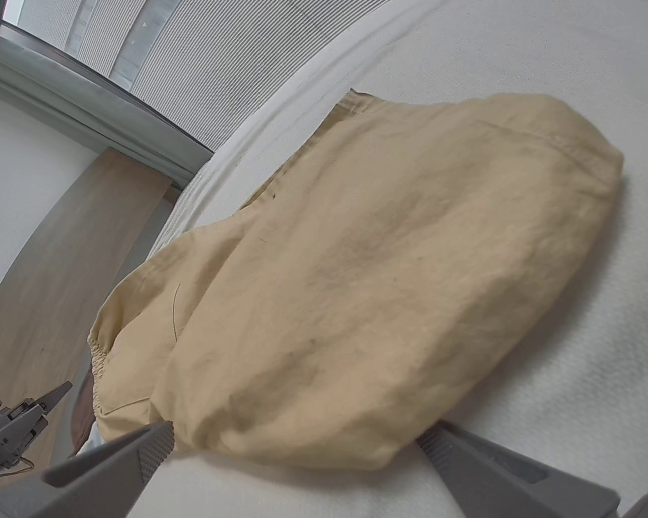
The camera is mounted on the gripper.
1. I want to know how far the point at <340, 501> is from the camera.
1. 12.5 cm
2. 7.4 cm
2. 7.4 cm
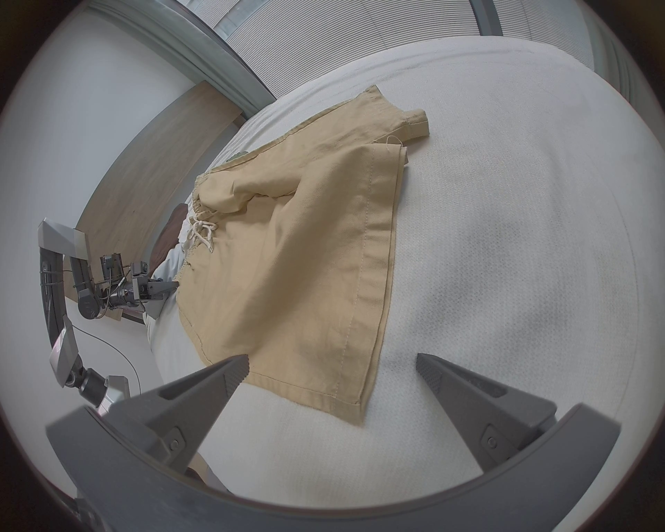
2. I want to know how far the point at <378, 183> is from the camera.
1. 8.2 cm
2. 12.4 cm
2. 12.4 cm
